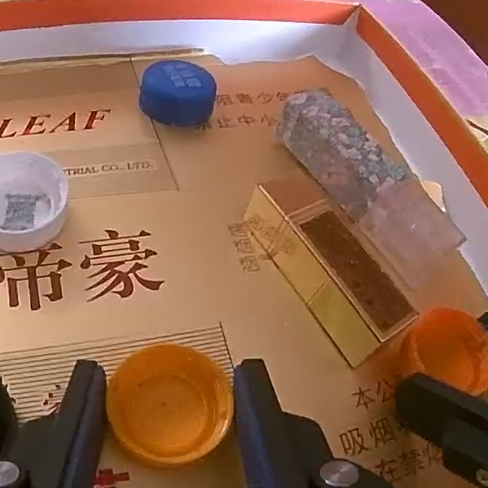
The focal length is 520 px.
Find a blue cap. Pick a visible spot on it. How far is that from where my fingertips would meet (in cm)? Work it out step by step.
Where the fingertips would meet: pixel (173, 376), depth ~ 13.1 cm
Blue cap: pixel (176, 88), depth ~ 18.8 cm
Forward = object depth - fingertip depth = 18.8 - 13.1 = 5.7 cm
Right of the fingertips ~ 0.1 cm
Down from the fingertips ~ -9.2 cm
Distance = sqrt(forward**2 + right**2 + down**2) = sqrt(5.7**2 + 0.1**2 + (-9.2)**2) = 10.8 cm
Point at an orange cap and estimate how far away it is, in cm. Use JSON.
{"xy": [447, 343], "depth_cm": 13.8}
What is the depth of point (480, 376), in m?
0.130
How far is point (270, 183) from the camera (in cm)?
15.3
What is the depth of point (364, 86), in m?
0.222
